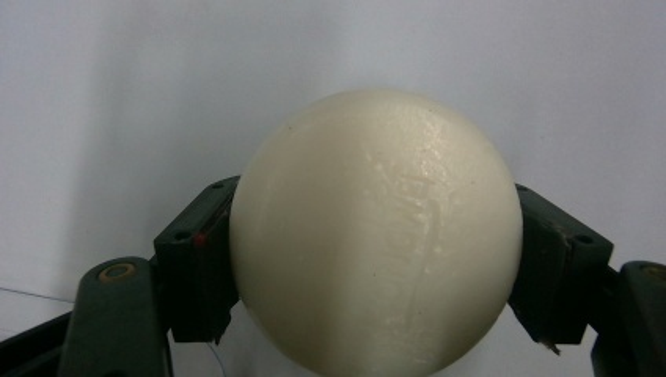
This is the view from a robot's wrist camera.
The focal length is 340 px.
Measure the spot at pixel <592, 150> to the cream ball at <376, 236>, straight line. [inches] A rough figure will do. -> 3
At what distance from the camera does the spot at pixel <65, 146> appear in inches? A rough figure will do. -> 4
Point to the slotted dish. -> Not in frame
